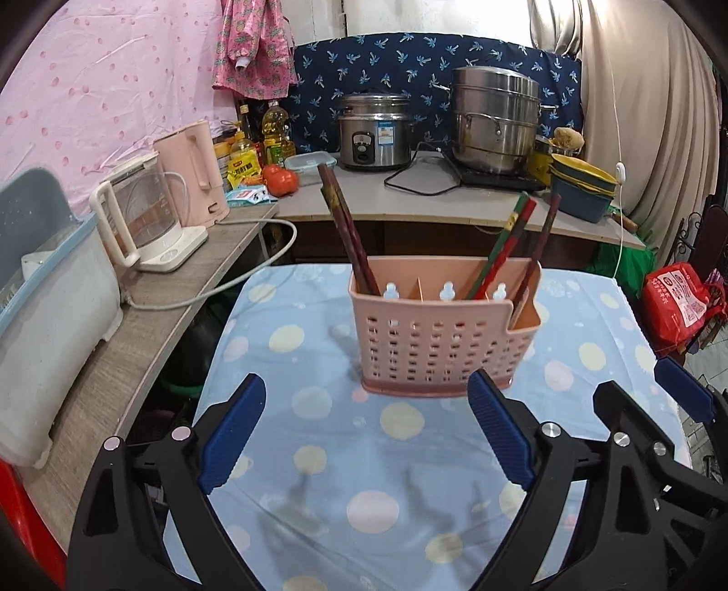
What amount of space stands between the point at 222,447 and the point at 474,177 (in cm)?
82.8

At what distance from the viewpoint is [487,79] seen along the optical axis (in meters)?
0.522

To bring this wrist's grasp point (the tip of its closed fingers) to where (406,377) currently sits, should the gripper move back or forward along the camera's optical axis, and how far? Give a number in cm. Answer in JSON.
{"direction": "forward", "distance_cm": 15.7}

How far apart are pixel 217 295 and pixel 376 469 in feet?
1.800

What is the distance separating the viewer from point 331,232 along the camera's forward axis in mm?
766

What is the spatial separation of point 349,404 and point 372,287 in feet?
0.466

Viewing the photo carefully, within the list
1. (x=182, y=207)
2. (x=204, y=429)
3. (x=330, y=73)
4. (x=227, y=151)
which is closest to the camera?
(x=204, y=429)

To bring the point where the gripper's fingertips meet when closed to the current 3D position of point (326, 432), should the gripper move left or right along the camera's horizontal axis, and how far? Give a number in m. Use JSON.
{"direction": "left", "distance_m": 0.041}

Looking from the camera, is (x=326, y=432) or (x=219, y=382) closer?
(x=326, y=432)

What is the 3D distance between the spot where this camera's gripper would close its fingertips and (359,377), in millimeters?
212

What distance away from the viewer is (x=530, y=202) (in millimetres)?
208

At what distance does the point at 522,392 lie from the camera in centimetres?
28.8

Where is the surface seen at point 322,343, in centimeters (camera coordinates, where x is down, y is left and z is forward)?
(6.6, 5.7, 37.7)

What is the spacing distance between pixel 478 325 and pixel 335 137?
3.626ft

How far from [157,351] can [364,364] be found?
0.897 feet

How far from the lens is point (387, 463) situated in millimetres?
246

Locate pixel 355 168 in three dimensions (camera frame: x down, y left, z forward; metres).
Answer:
(-0.414, 0.028, 0.853)

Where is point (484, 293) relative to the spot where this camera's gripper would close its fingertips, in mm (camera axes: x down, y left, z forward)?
(-36, -116, 122)

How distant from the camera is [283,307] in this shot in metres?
0.436

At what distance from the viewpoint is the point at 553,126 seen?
0.750m

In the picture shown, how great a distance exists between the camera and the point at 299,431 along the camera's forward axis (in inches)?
10.97

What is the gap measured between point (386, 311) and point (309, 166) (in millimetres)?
662

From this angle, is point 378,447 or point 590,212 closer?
point 378,447

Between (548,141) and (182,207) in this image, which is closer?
(182,207)

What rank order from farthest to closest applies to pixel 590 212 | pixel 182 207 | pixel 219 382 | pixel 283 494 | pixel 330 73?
pixel 330 73 > pixel 590 212 > pixel 182 207 > pixel 219 382 > pixel 283 494

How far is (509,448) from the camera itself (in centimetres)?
7.1

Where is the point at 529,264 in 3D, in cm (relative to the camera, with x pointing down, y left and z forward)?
(-3.1, -16.8, 24.9)
